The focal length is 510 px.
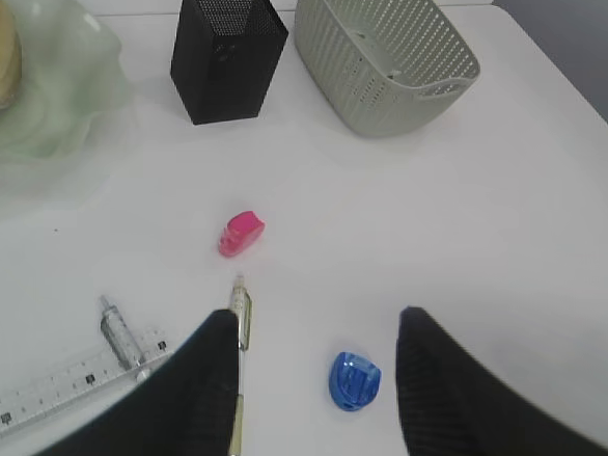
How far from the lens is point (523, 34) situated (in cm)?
85.1

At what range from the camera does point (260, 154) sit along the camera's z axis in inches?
20.09

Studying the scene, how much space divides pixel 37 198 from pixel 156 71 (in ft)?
0.614

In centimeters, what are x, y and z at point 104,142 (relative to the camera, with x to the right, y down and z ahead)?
(-17.6, -7.5, 45.3)

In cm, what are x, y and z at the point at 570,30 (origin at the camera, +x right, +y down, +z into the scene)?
(48.8, -36.2, 92.7)

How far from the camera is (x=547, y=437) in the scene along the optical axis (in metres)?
0.070

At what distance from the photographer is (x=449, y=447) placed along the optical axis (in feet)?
0.275

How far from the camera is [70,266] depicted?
387 millimetres

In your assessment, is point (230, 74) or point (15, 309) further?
point (230, 74)

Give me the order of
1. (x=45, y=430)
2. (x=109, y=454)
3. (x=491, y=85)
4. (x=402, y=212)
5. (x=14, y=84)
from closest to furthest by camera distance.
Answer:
(x=109, y=454)
(x=45, y=430)
(x=14, y=84)
(x=402, y=212)
(x=491, y=85)

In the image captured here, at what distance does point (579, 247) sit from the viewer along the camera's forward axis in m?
0.604

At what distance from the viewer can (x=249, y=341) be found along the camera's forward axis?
1.325ft

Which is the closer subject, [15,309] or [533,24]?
[15,309]

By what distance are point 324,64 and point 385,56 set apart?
142 mm

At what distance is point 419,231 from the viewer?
20.85 inches

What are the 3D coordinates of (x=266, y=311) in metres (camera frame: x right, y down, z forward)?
(-0.031, 0.068, 0.422)

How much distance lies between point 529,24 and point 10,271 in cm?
98.7

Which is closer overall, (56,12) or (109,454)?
(109,454)

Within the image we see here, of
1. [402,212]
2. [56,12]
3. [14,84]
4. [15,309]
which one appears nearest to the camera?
[15,309]

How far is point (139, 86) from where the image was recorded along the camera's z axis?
0.501m

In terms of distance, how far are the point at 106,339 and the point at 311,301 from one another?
16.5cm

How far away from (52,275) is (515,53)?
29.26 inches

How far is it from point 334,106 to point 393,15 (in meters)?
0.170
